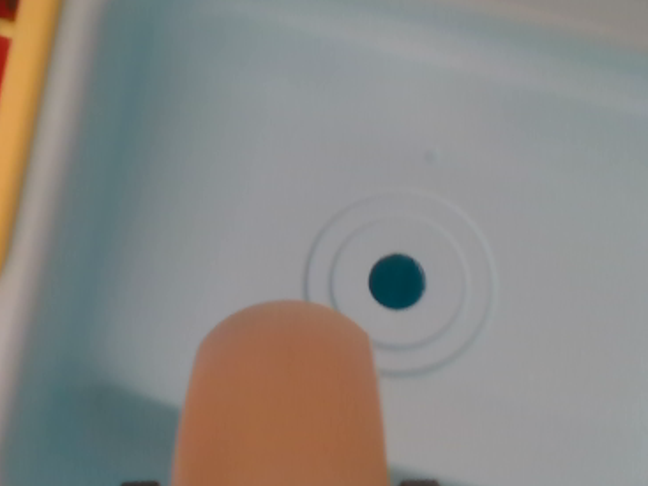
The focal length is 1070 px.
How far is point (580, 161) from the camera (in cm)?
33.3
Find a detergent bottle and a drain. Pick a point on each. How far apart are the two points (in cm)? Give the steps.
Detergent bottle: pixel (281, 440), depth: about 14.3 cm
Drain: pixel (398, 283), depth: about 34.0 cm
Offset across the image: about 3.6 cm
Depth offset = 34.0 - 14.3 = 19.7 cm
Straight-line distance = sqrt(offset across the image^2 + depth offset^2) = sqrt(3.6^2 + 19.7^2) = 20.0 cm
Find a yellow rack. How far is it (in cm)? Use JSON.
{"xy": [39, 69], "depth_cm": 26.9}
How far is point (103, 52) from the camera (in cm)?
28.3
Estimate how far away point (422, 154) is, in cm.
33.5
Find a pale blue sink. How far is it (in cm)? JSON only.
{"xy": [595, 177], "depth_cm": 33.4}
